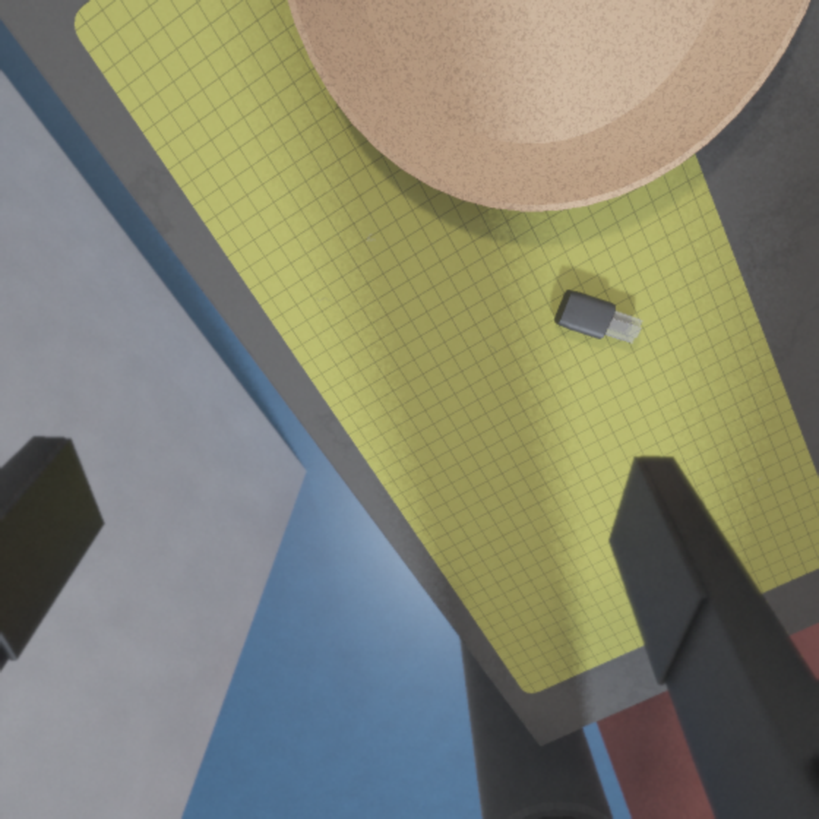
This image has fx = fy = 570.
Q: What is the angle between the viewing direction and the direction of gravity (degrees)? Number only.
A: 20
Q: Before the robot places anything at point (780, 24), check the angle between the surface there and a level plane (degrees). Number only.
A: 42
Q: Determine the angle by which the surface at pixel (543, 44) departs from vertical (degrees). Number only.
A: 90
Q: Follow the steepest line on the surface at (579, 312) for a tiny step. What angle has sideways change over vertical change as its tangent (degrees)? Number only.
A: 89
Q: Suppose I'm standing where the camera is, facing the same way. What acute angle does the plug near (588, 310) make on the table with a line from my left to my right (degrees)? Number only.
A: 18
